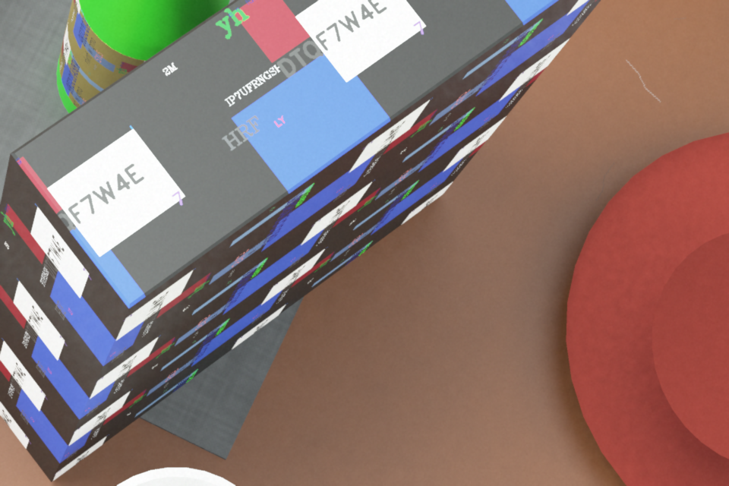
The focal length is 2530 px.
Operator: Which object, the spot at pixel x=630, y=415 or the spot at pixel x=254, y=156, has more distance to the camera?
Robot: the spot at pixel x=630, y=415
Operator: Which object, the spot at pixel x=585, y=354 or the spot at pixel x=240, y=280, has more distance to the camera?
Robot: the spot at pixel x=585, y=354
Operator: Which object, the spot at pixel x=616, y=122 or the spot at pixel x=29, y=316, has more distance to the camera?
Robot: the spot at pixel x=616, y=122
Operator: The spot at pixel x=165, y=472 — depth in cm?
Robot: 84.0 cm
Operator: Next, the distance between the spot at pixel x=630, y=415 and the spot at pixel x=29, y=316. Report lengths in cm.
Robot: 28.8 cm
Operator: What is the distance between the spot at pixel x=240, y=280 and the spot at pixel x=254, y=156, measured point to point in cm?
Robot: 10.7 cm
Operator: how far away is the spot at pixel x=585, y=354 from the spot at pixel x=616, y=122
Report lengths in cm.
Robot: 10.2 cm
